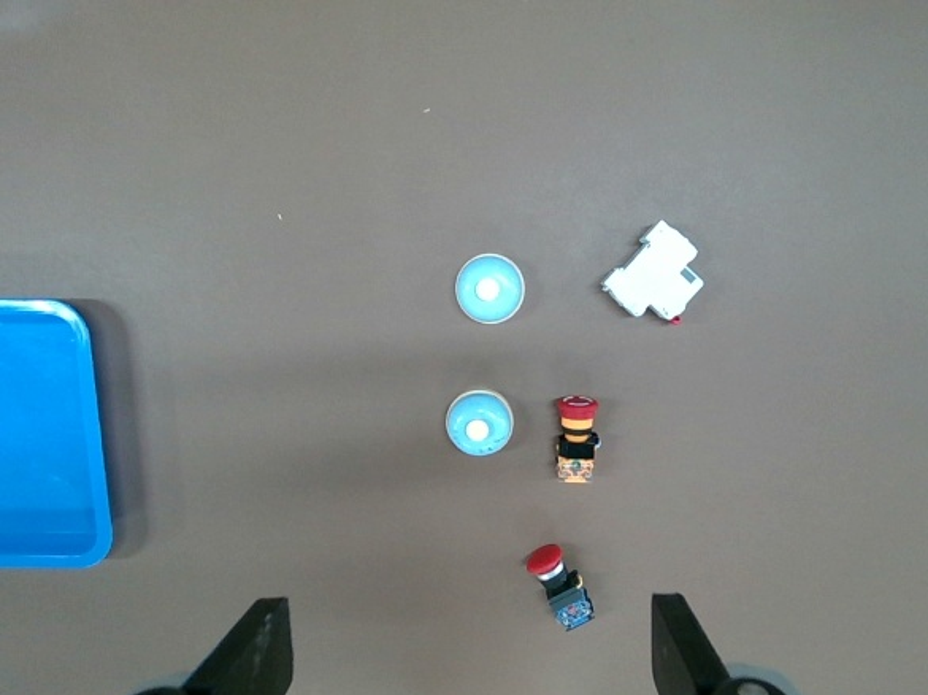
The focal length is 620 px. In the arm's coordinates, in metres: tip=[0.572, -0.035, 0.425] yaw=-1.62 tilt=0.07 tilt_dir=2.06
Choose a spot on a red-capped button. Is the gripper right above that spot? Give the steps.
Red-capped button: pixel (544, 559)
Where the gripper would land: (520, 378)
Error right in the picture ≈ 0.023 m
Error up in the picture ≈ -0.173 m
Picture right, in the arm's axes = (cos(yaw), sin(yaw)) = (cos(-1.62), sin(-1.62)) = (-0.049, -0.999)
Picture up, in the arm's axes = (-sin(yaw), cos(yaw)) = (0.999, -0.049)
Move = error right · picture right + error up · picture up = 0.023 · (-0.049, -0.999) + (-0.173) · (0.999, -0.049) = (-0.174, -0.015) m
New position = tip + move = (0.572, -0.035) + (-0.174, -0.015) = (0.398, -0.050) m
Length of the move = √((-0.174)² + (-0.015)²) = 0.175 m
Lined up (within 0.02 m)? 0.175 ≥ 0.02, so no
